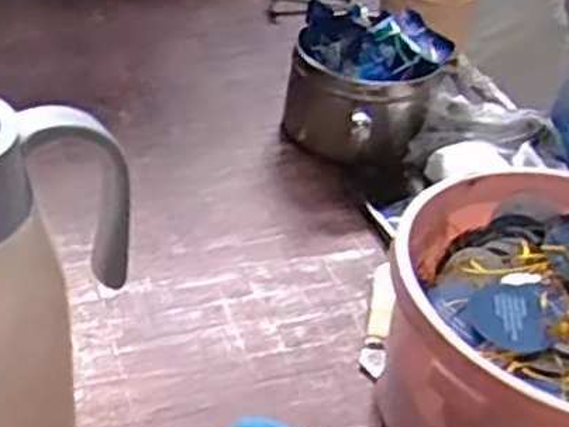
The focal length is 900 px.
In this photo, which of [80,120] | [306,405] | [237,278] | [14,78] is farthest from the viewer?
[14,78]

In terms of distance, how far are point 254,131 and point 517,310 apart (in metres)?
0.396

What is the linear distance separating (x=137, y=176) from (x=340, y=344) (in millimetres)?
234

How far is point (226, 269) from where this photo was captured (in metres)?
0.727

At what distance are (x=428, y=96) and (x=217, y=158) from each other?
0.668 feet

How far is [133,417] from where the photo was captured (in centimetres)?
59.9

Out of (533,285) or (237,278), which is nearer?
(533,285)

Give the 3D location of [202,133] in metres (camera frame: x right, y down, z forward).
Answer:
(-0.080, -0.077, 0.860)

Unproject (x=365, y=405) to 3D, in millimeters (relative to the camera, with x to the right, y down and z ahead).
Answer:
(54, 131, 637)

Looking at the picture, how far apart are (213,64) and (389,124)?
0.801 ft

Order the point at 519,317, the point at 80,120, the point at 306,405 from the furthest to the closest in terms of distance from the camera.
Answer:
1. the point at 306,405
2. the point at 519,317
3. the point at 80,120

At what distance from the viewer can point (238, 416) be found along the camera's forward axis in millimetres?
607

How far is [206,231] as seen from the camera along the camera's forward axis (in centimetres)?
76.5

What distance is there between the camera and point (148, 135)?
82.9cm

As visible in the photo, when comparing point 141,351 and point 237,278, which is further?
point 237,278

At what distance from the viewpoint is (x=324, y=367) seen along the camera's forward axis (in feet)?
2.165

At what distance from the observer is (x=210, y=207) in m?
0.787

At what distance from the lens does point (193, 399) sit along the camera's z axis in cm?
61.6

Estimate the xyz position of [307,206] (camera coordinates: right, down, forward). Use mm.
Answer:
(20, -7, 821)

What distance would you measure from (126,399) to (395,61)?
1.403 feet

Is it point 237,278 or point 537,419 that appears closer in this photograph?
point 537,419

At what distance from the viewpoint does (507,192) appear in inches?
25.91

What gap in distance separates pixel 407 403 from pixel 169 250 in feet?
0.814
